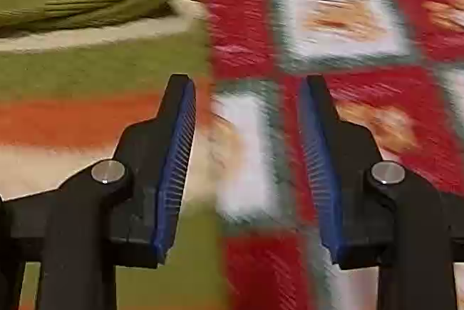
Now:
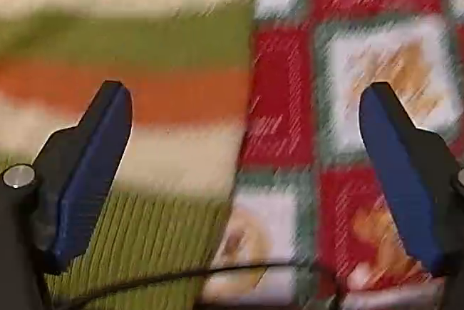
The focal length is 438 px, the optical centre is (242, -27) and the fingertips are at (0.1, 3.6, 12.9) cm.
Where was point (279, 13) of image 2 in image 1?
[256, 219]
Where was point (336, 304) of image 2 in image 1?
out of view
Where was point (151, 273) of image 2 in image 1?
out of view
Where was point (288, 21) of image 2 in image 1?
[268, 225]
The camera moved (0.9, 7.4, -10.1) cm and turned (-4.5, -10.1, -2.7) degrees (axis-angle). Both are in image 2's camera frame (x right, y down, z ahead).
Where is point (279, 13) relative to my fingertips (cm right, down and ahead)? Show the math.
Same point in image 1: (256, 219)
Lens distortion: too large to triangulate
Depth ≈ 29.4 cm
Right of the camera = (x − centre x) × depth / focal length = (279 − 242) × 29.4 / 438 = 2.5 cm
Down from the camera = (y − centre y) × depth / focal length = (13 − (-27)) × 29.4 / 438 = 2.7 cm
From the fingertips = (right, down, depth) − fingertips = (2.5, 2.7, 29.4) − (0.1, 3.6, 12.9) = (2.4, -0.9, 16.5) cm
Between the fingers? no
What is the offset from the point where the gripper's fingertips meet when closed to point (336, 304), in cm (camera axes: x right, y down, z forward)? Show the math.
Same point in image 1: out of view, so can't triangulate
Depth ≈ 16.2 cm
Right of the camera ≈ 4.5 cm
Down from the camera ≈ 15.9 cm
From the fingertips = (right, down, depth) − fingertips = (4.5, 15.9, 16.2) − (0.1, 3.6, 12.9) = (4.4, 12.3, 3.3) cm
Between the fingers? no
